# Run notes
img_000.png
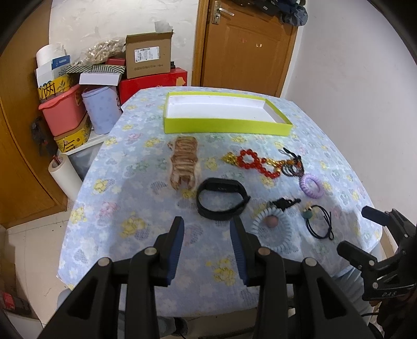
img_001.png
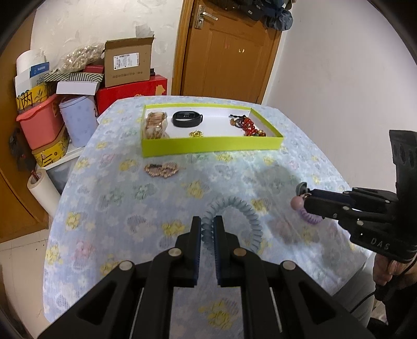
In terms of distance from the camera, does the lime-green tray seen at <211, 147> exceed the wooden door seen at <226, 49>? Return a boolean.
false
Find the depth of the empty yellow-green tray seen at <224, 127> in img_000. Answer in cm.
29.0 centimeters
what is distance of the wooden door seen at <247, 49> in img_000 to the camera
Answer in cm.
86.7 centimeters
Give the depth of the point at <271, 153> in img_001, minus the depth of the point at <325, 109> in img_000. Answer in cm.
-67.2 centimeters
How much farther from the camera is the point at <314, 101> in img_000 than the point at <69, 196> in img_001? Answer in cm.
89.3 centimeters
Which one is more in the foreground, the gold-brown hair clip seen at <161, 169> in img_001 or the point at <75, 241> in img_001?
the point at <75, 241> in img_001
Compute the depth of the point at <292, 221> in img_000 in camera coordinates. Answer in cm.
18.9 centimeters
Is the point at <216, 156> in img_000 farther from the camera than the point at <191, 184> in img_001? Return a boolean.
true
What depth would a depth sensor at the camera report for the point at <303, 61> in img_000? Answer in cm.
96.2 centimeters
